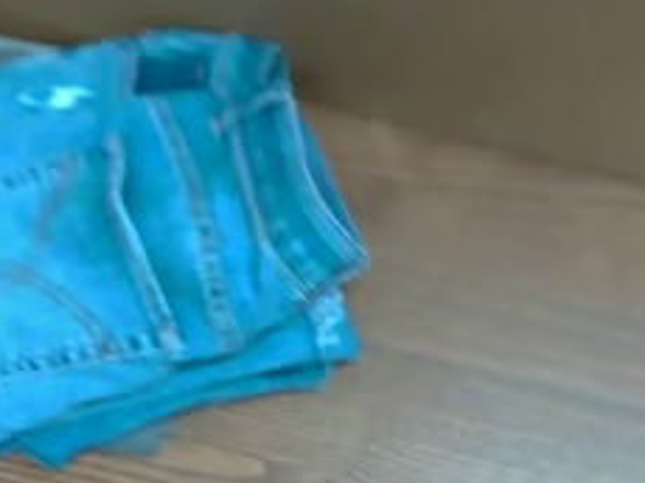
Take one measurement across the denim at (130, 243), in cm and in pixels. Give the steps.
True size ≈ 23.6 cm
Edge pixels: (78, 49), (176, 412)
Size in pixels = √((176 − 78)² + (412 − 49)²) = 376 px
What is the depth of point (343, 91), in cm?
63.8
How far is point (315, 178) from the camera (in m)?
0.537
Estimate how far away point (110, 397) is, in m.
0.501
